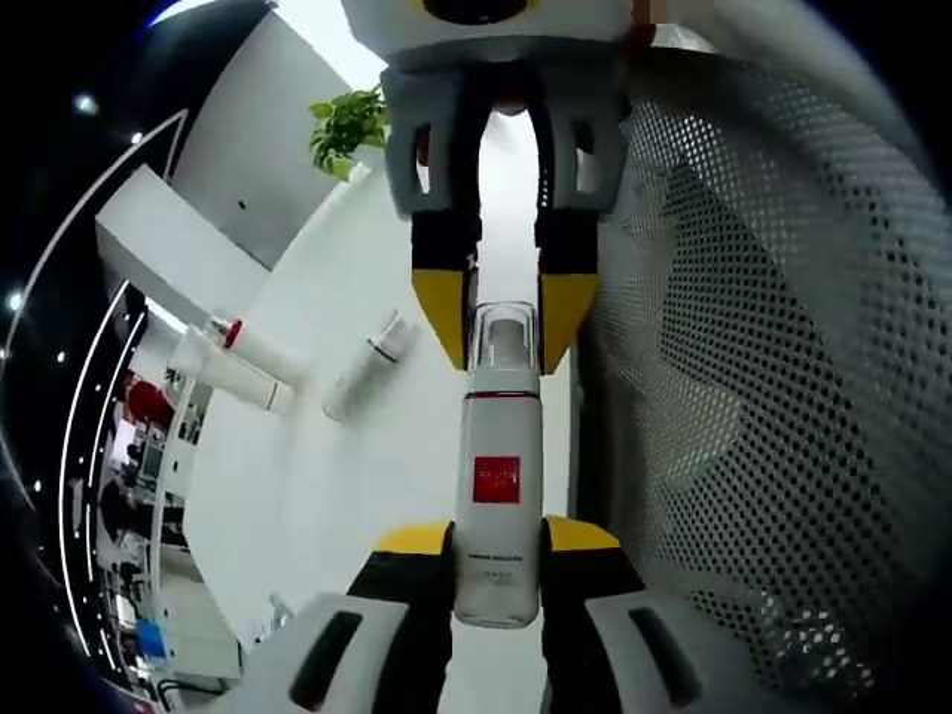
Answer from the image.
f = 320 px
<question>Looking at the slim white bottle at (500, 449), how wide is it?</question>
<answer>0.027 metres</answer>
<question>Pick the farther one: the slim white bottle at (500, 449) or the potted plant.</question>
<answer>the potted plant</answer>
